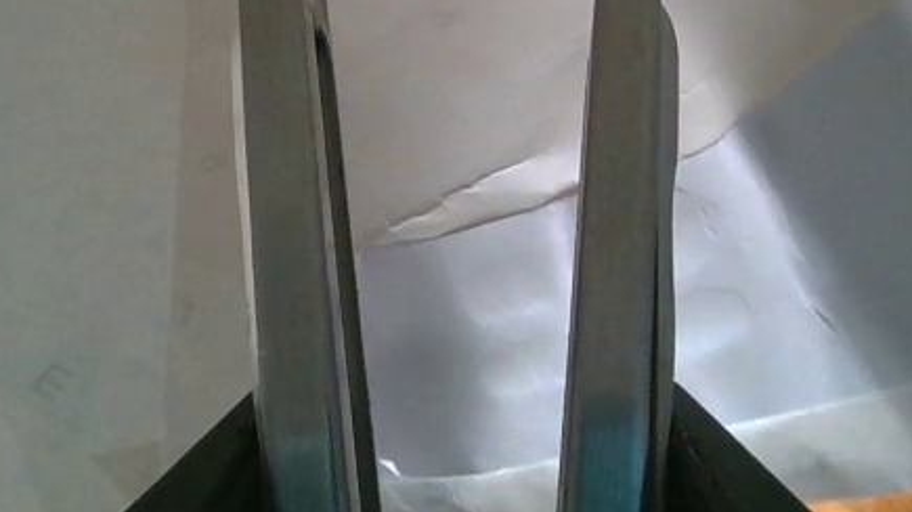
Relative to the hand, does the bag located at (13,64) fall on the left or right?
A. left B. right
A.
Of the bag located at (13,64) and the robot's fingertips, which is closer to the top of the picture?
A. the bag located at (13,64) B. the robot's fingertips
A.
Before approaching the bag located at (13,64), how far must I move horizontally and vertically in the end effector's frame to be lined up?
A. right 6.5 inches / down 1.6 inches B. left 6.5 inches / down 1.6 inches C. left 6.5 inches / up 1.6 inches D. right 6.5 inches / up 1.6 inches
B.
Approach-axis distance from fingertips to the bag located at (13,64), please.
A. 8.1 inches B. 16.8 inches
A.
